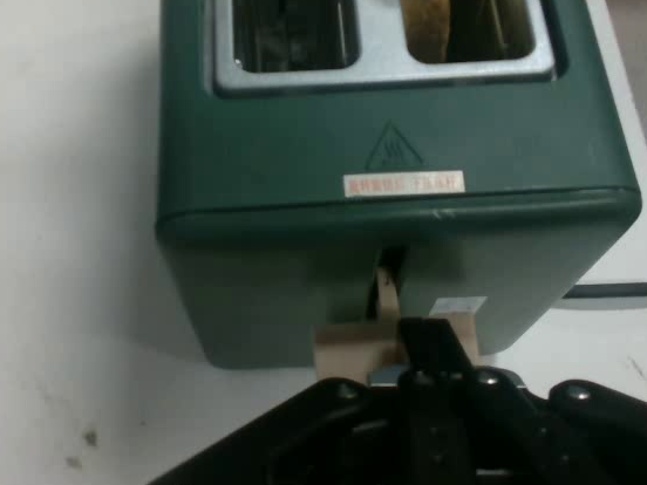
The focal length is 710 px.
* **estimated depth of the toaster at (402, 244) (cm):** 18.8
* **distance from camera to the bread at (430, 8) (cm):** 22.1
* **3D dist the toaster at (402, 244) to the lever at (348, 354) (cm):** 3.3
* **nearest to cam (the point at (625, 104)|the lever at (348, 354)):** lever at (348, 354)
* **the bread at (430, 8) ↔ the point at (411, 274) distance (cm):** 8.4
* **which nearer the point at (463, 113) or the point at (447, 453):** point at (447, 453)
* **point-to-point distance the point at (625, 104)–the point at (547, 115) (cm):** 22.2
